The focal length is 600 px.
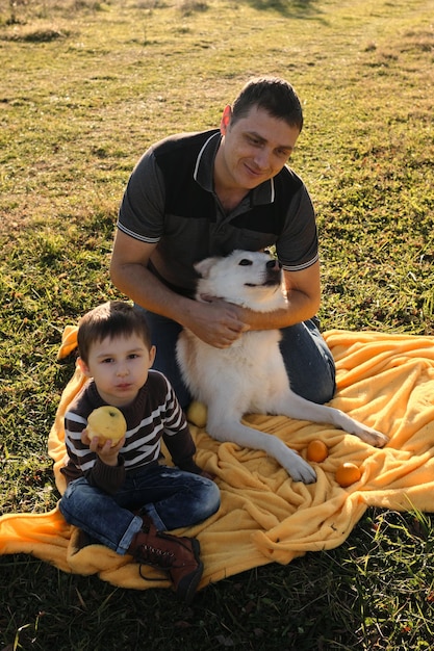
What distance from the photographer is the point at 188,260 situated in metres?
3.38

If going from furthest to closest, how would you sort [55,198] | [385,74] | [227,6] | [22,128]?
[227,6], [385,74], [22,128], [55,198]

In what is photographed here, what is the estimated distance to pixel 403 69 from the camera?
411 inches

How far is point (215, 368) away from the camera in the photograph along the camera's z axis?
3.29 m

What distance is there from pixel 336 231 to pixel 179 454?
320cm

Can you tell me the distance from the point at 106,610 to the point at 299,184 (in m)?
2.27

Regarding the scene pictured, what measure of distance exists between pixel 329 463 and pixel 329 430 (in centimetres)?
27

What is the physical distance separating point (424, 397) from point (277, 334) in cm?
89

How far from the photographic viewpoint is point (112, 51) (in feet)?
40.4

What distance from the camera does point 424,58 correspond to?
1098cm

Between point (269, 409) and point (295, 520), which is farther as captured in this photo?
point (269, 409)

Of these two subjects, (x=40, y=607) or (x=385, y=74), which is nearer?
(x=40, y=607)

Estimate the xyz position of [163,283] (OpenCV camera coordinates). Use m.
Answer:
(-0.31, -0.25, 3.53)

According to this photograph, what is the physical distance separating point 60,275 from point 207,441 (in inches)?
87.9

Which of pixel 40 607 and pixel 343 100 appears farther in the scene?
pixel 343 100

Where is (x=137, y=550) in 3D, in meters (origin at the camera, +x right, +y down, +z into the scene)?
(-0.32, 0.92, 2.44)

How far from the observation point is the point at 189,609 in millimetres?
2352

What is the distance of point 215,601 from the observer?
2.38 m

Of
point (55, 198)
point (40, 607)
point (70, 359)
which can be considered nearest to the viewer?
point (40, 607)

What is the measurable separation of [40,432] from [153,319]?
91 cm

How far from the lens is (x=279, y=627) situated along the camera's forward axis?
229 cm

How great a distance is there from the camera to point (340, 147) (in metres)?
7.31

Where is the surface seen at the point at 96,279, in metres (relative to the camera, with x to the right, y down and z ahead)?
(-0.96, -0.37, 4.77)
